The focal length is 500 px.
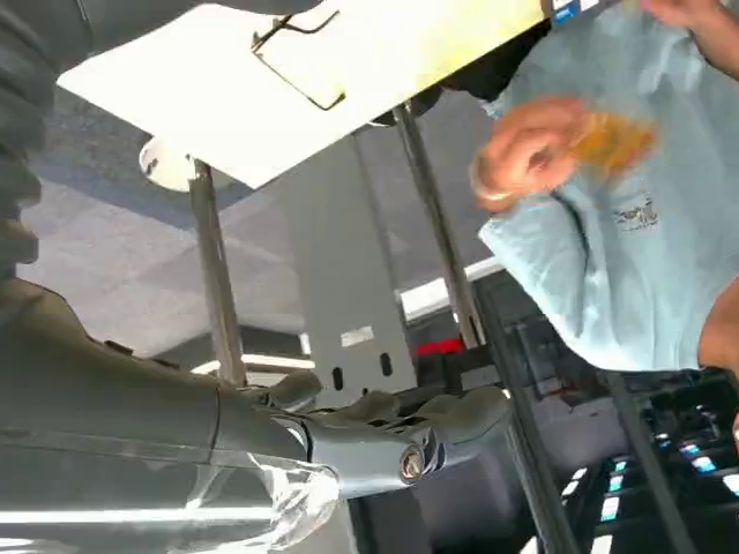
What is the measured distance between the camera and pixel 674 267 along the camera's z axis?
598 millimetres

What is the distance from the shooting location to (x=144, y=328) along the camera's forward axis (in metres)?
3.081

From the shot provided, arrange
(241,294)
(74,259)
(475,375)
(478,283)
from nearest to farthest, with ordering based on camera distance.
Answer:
(475,375), (74,259), (241,294), (478,283)

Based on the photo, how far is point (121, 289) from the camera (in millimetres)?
2527

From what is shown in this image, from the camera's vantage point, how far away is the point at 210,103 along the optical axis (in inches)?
19.20

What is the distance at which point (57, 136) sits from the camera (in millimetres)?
1505

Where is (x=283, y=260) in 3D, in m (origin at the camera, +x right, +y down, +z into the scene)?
(-0.460, -0.089, 2.678)

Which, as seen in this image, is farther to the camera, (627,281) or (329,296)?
(329,296)

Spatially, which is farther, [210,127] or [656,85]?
[656,85]

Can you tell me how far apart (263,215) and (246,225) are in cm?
10.9

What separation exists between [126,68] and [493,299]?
352.6cm

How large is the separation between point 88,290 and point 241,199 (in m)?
1.035

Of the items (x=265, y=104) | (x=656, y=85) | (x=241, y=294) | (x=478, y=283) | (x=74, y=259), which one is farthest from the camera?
(x=478, y=283)

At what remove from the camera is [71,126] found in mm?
1479

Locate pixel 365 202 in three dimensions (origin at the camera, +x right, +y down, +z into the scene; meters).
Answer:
(-0.010, -0.177, 1.192)

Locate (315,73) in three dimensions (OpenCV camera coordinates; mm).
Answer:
(-52, -197, 483)

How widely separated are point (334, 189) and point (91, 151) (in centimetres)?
90.6

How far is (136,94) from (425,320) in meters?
3.328

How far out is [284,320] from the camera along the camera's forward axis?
3582 millimetres

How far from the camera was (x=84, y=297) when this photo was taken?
252.4 cm

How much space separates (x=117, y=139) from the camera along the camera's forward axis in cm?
157.4

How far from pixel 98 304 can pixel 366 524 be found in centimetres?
244.9

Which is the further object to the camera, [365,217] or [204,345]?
[204,345]
